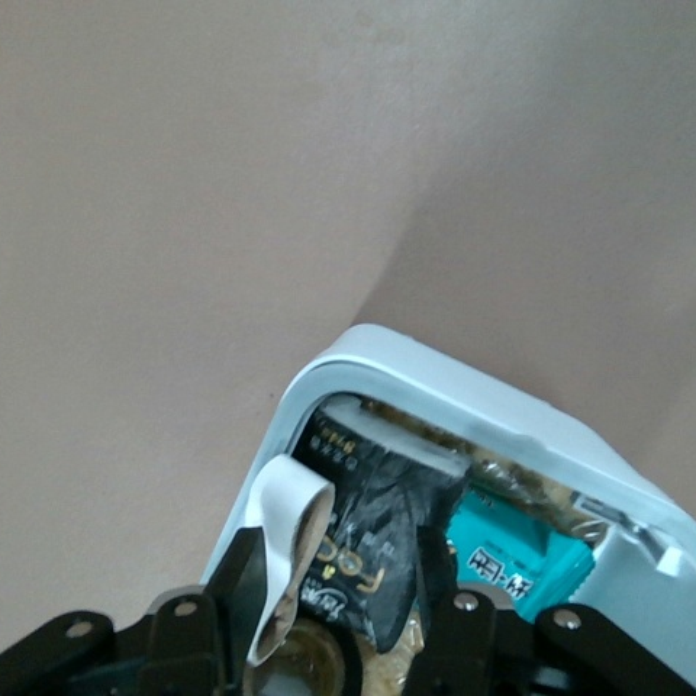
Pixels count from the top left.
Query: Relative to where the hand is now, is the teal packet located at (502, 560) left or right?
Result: right
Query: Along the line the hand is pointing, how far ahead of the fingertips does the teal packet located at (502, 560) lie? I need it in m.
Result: 0.009
